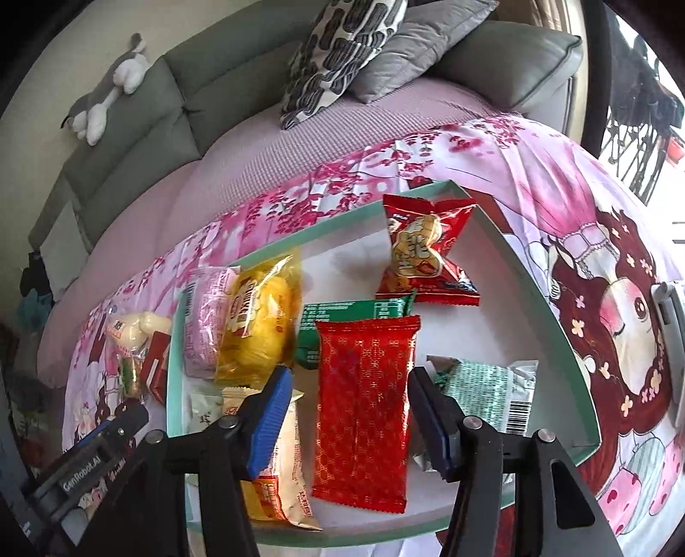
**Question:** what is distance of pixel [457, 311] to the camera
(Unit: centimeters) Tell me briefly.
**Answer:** That's 17.2 cm.

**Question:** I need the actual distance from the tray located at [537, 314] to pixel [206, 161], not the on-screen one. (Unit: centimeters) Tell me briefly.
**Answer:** ~74.2 cm

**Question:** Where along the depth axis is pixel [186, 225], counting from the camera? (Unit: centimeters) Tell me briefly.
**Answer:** About 39.8 cm from the camera.

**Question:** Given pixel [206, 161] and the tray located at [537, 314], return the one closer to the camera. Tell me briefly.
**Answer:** Looks like the tray located at [537, 314].

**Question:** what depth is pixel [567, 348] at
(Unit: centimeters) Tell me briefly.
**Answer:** Approximately 11.1 cm.

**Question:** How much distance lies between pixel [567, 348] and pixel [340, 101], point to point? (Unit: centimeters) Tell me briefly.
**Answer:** My estimate is 51.9 cm.

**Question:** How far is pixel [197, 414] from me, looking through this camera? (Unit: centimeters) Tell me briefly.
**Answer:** Pixel [197, 414] sits about 18.0 cm away.

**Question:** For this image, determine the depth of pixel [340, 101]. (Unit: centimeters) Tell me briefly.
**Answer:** Close to 39.8 cm.

